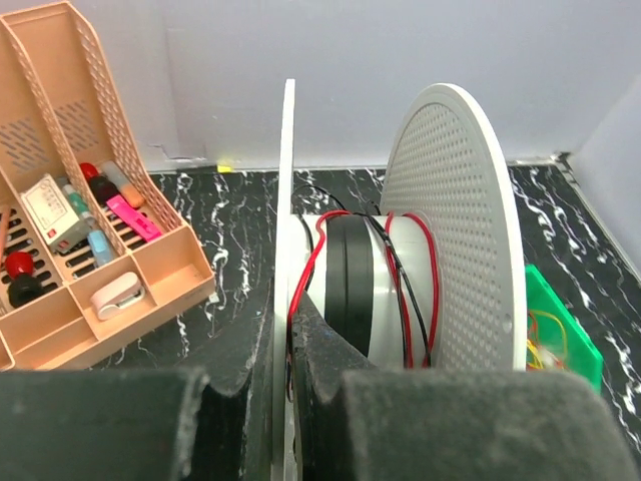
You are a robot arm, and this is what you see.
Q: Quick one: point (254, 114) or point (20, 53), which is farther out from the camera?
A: Point (254, 114)
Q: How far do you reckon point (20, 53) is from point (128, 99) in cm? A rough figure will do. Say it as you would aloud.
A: Nineteen centimetres
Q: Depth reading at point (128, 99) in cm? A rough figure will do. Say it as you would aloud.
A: Sixty-six centimetres
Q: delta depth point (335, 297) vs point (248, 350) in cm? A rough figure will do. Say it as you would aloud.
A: Eight centimetres
